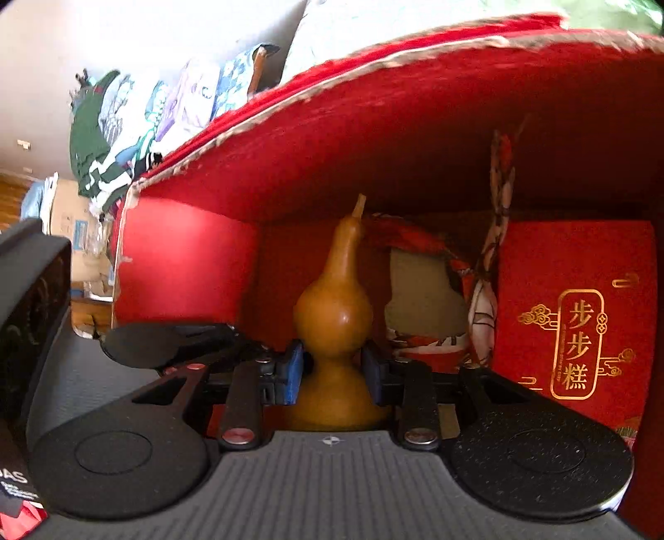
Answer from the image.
Query: What's the z-distance of the pale wall at (125, 50) from the camera?
Result: Roughly 45 centimetres.
Query: Estimate the distance from the camera to the cardboard box at (71, 224).
Result: Roughly 81 centimetres.
Query: What distance separates the surface at (311, 206) from the camera?
Result: Roughly 20 centimetres.
